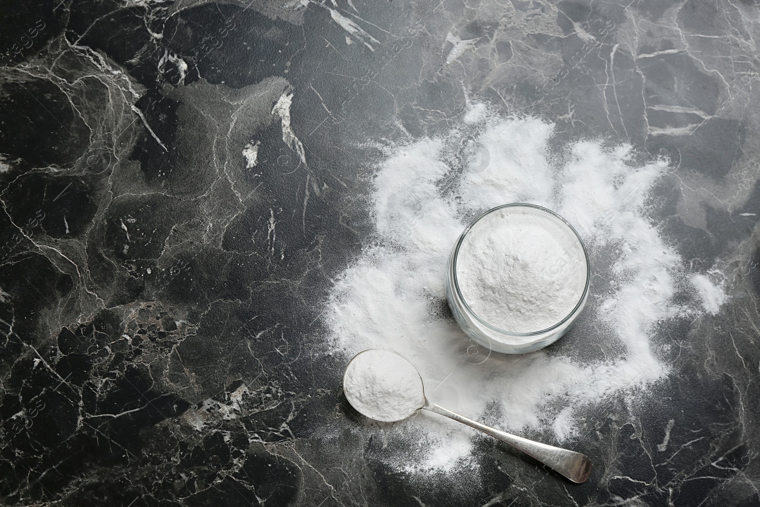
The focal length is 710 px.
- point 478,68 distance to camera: 17.2 inches
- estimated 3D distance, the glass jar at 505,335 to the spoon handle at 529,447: 2.6 inches
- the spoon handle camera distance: 15.7 inches
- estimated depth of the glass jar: 15.3 inches
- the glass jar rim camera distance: 15.9 inches
